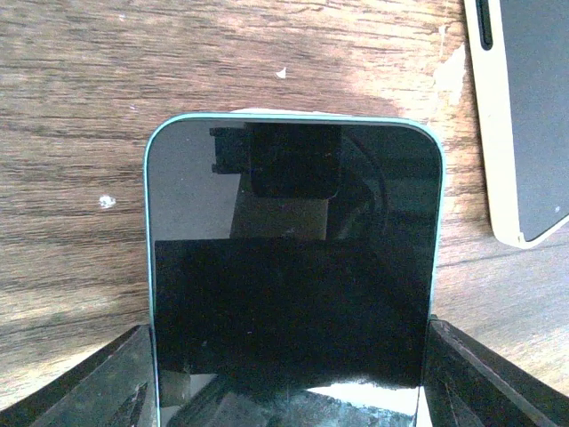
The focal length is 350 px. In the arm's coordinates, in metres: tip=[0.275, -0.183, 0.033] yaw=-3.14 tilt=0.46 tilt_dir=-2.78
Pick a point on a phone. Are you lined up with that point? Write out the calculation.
Phone: at (293, 222)
Going straight down, the gripper lands at: (290, 343)
Gap right in the picture ≈ 0.000 m
Gap up in the picture ≈ 0.036 m
Picture right, in the arm's axes = (cos(yaw), sin(yaw)) = (cos(-3.14), sin(-3.14)) = (-1.000, -0.002)
Picture up, in the arm's axes = (-sin(yaw), cos(yaw)) = (0.002, -1.000)
Move = gap right × picture right + gap up × picture up = 0.000 × (-1.000, -0.002) + 0.036 × (0.002, -1.000) = (0.000, -0.036) m
New position = tip + move = (0.275, -0.183) + (0.000, -0.036) = (0.275, -0.219) m
Length of the move = √(0.000² + (-0.036)²) = 0.036 m
Lined up (within 0.02 m)? 0.036 ≥ 0.02, so no
